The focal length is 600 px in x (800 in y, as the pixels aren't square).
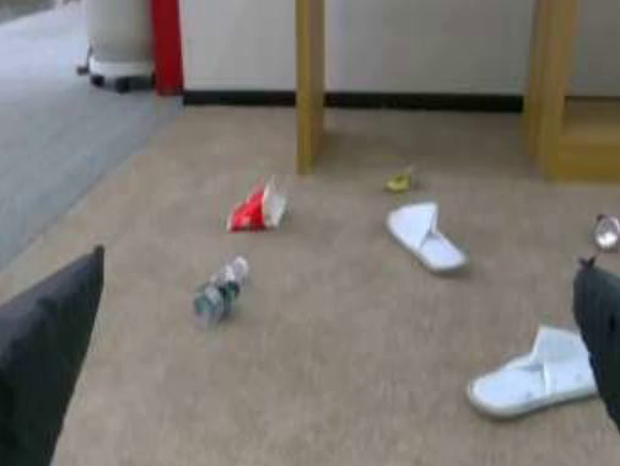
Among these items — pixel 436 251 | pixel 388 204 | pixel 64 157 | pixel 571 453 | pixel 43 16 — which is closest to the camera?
pixel 571 453

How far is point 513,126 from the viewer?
1.987 m

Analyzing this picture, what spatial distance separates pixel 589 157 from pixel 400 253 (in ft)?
2.021

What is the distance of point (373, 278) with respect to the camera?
3.874 ft

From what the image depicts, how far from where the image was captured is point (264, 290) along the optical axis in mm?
1151

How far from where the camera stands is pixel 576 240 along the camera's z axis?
1.306 m

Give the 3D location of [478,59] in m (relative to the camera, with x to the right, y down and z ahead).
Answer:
(0.577, -0.445, 2.116)

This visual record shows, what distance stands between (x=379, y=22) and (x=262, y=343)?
53.67 inches

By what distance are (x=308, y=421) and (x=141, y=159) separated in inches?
45.02

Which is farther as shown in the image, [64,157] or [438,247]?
[64,157]

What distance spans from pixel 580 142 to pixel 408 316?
2.469ft

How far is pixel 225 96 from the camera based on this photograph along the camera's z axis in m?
2.270

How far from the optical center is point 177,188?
160.4 cm

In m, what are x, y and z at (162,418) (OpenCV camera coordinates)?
(-0.217, 0.204, 0.854)

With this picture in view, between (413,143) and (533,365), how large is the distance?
3.391 feet

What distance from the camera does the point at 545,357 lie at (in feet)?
2.967

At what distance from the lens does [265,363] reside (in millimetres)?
958

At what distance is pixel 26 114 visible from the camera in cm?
227.1

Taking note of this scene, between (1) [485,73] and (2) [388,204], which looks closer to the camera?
(2) [388,204]

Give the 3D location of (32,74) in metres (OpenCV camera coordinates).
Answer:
(-1.337, -0.568, 2.852)

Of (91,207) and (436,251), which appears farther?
(91,207)

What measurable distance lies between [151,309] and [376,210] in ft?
1.947

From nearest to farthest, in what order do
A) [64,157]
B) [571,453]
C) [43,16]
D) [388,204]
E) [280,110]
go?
[571,453] < [388,204] < [64,157] < [280,110] < [43,16]
